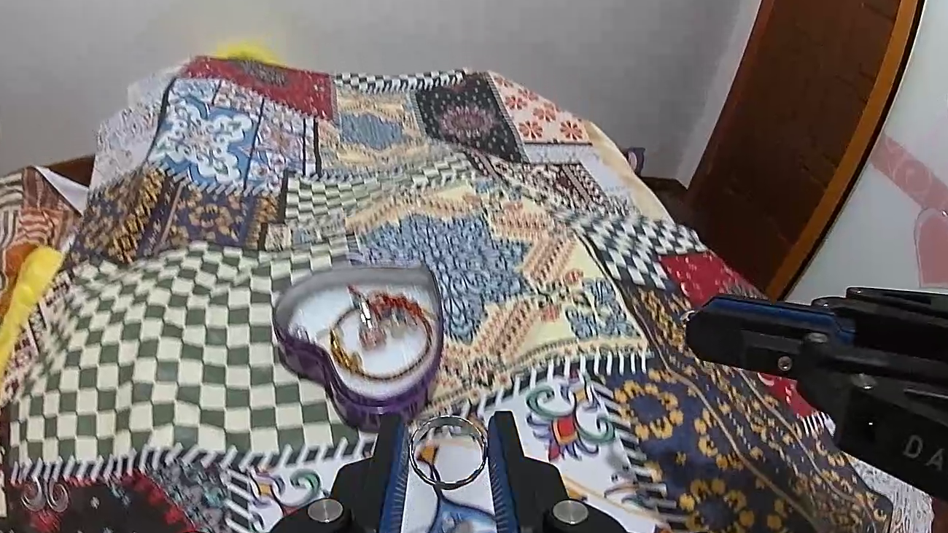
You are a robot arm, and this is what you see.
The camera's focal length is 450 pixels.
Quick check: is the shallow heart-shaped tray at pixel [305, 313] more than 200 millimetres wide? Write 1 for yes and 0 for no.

0

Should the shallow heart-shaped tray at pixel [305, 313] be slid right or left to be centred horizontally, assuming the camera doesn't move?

Right

